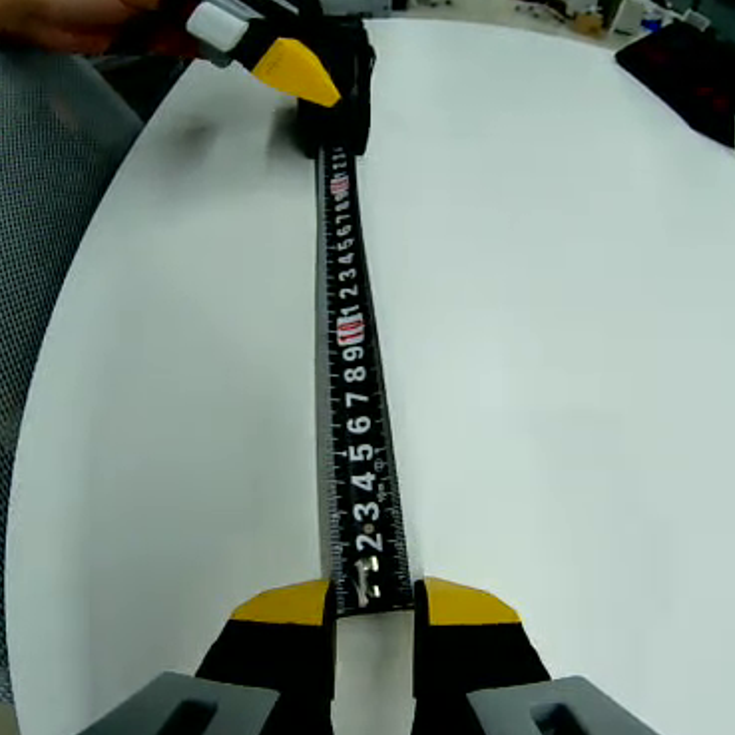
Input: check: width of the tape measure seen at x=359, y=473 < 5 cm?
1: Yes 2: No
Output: 1
